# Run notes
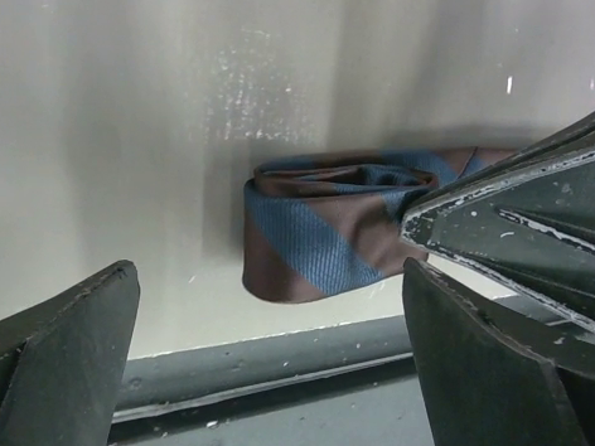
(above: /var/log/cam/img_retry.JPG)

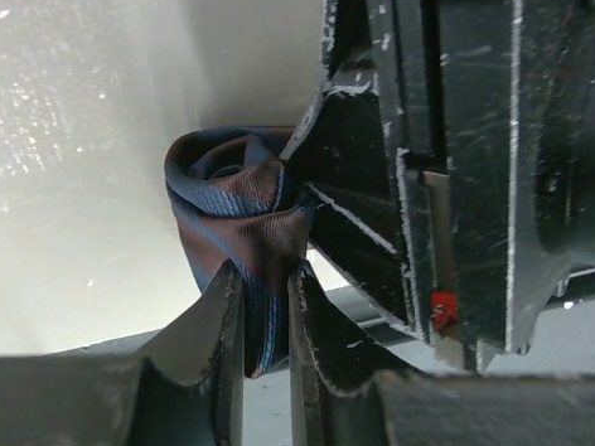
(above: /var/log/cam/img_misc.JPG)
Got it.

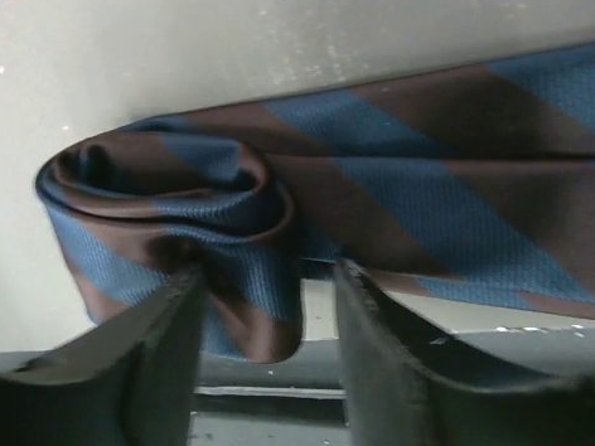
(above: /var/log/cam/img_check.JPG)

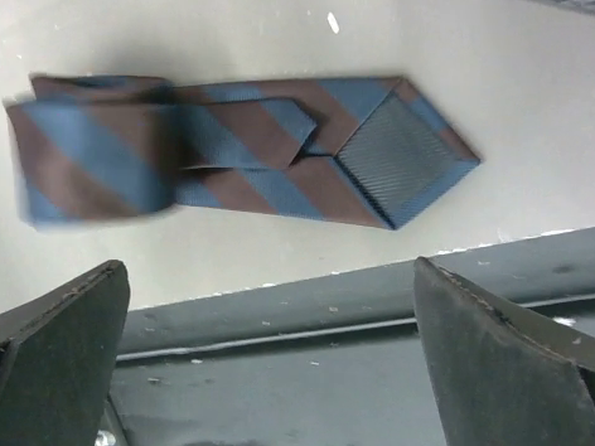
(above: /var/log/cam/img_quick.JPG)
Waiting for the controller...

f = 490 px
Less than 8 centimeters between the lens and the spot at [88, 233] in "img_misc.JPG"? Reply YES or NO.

NO.

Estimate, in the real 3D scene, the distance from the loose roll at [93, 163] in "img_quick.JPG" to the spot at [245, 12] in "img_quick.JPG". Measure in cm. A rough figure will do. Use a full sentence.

The Euclidean distance from the loose roll at [93, 163] in "img_quick.JPG" to the spot at [245, 12] in "img_quick.JPG" measures 10 centimeters.

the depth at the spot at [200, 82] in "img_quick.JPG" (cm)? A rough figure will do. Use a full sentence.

From where the picture was taken, the spot at [200, 82] in "img_quick.JPG" is about 25 centimeters away.

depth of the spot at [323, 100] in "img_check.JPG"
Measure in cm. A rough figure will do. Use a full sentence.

The z-distance from the camera to the spot at [323, 100] in "img_check.JPG" is 13 centimeters.

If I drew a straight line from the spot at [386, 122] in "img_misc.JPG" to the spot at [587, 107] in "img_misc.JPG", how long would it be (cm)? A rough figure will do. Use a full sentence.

As the crow flies, the spot at [386, 122] in "img_misc.JPG" to the spot at [587, 107] in "img_misc.JPG" is 3 centimeters.

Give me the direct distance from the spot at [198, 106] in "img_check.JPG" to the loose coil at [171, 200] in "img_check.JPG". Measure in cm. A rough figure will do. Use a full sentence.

The actual distance between the spot at [198, 106] in "img_check.JPG" and the loose coil at [171, 200] in "img_check.JPG" is close to 4 centimeters.

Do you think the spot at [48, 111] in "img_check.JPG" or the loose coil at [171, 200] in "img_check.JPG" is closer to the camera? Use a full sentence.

Of the spot at [48, 111] in "img_check.JPG" and the loose coil at [171, 200] in "img_check.JPG", the lower depth value goes to the loose coil at [171, 200] in "img_check.JPG".

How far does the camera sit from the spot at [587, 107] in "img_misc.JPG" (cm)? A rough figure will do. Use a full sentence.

The depth at the spot at [587, 107] in "img_misc.JPG" is 7 centimeters.

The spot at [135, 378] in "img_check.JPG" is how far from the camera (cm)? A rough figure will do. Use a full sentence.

Along the camera's viewing axis, the spot at [135, 378] in "img_check.JPG" is 8 centimeters out.

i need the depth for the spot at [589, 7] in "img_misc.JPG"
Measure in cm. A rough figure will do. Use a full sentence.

The spot at [589, 7] in "img_misc.JPG" appears at a camera distance of 7 centimeters.

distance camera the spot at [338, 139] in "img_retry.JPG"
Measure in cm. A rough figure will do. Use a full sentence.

The z-distance from the camera to the spot at [338, 139] in "img_retry.JPG" is 21 centimeters.

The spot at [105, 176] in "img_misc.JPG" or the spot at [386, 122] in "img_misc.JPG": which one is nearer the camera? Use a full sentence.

Of the spot at [105, 176] in "img_misc.JPG" and the spot at [386, 122] in "img_misc.JPG", the lower depth value goes to the spot at [386, 122] in "img_misc.JPG".

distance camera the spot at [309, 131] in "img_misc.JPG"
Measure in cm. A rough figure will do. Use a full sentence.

The distance from the camera to the spot at [309, 131] in "img_misc.JPG" comes out to 12 centimeters.

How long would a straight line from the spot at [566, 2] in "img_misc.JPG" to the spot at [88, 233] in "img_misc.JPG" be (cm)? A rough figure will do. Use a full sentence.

The direct distance between the spot at [566, 2] in "img_misc.JPG" and the spot at [88, 233] in "img_misc.JPG" works out to 18 centimeters.

